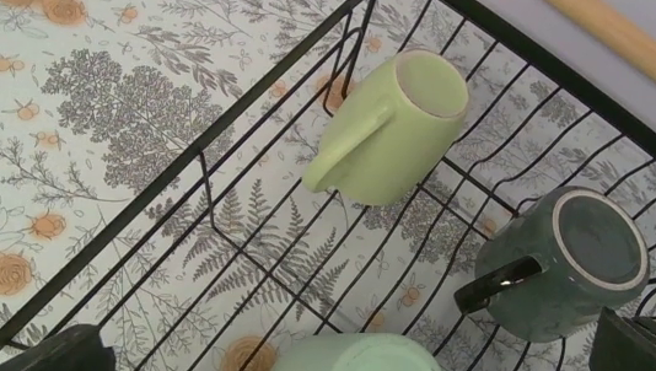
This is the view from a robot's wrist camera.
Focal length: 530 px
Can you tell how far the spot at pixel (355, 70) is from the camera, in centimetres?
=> 48.7
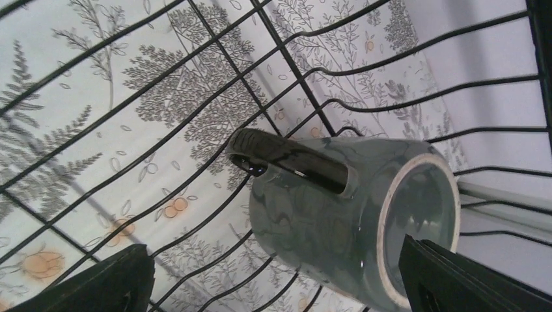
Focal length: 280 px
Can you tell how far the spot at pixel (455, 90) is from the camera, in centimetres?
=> 28.6
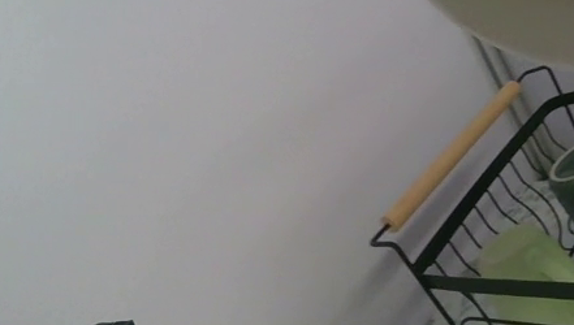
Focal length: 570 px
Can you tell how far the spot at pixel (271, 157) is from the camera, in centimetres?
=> 56.2
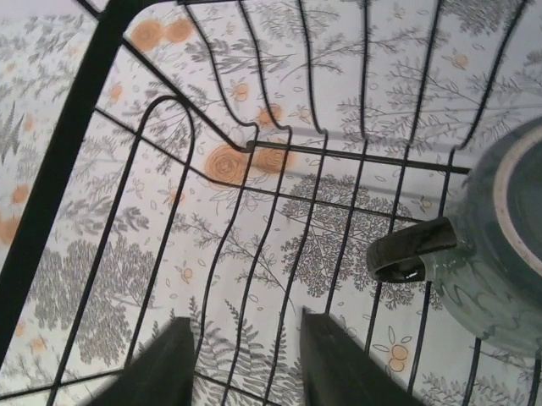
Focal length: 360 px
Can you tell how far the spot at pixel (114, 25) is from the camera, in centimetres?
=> 16.1
